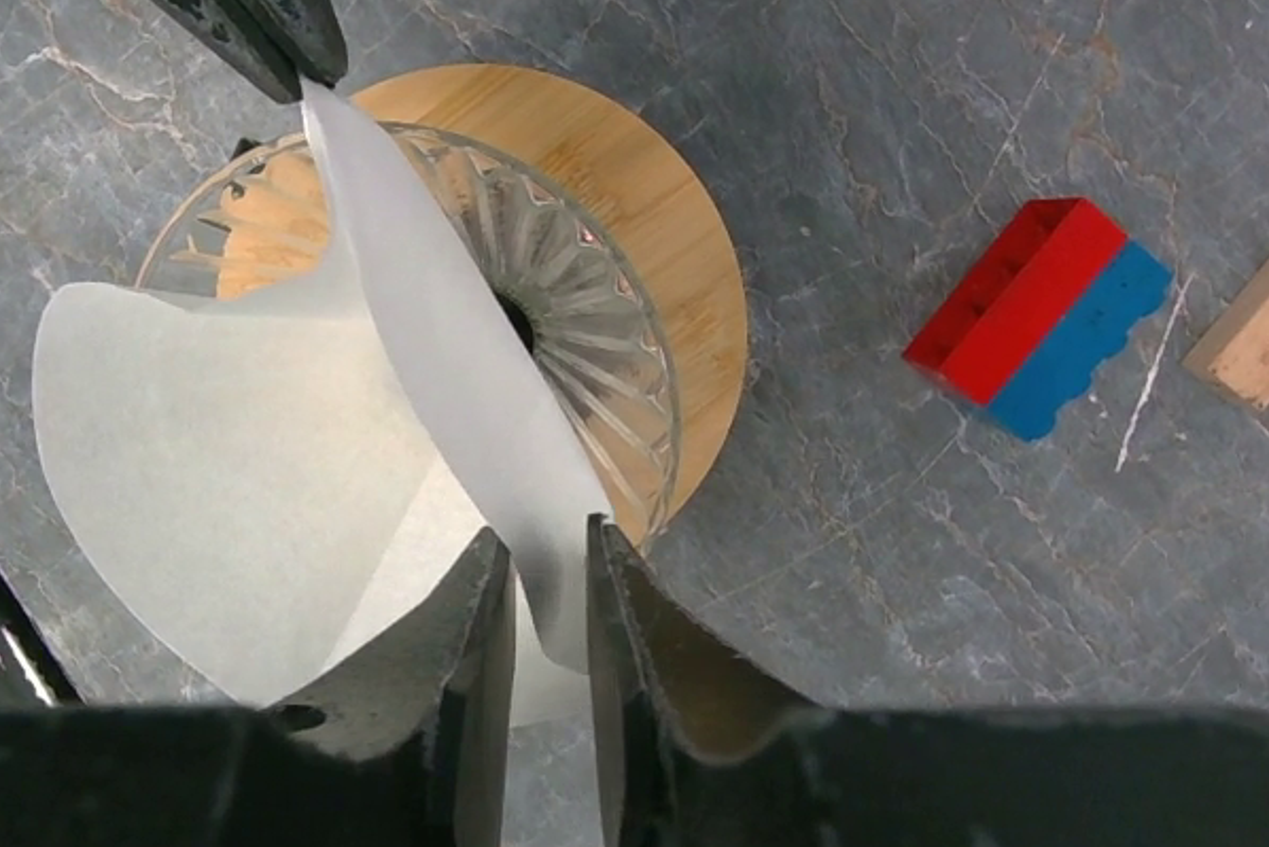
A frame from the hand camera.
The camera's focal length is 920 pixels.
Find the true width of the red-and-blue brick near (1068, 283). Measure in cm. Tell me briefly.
Something like 6.4cm.
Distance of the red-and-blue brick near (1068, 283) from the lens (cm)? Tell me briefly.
Somewhere near 26.8cm.
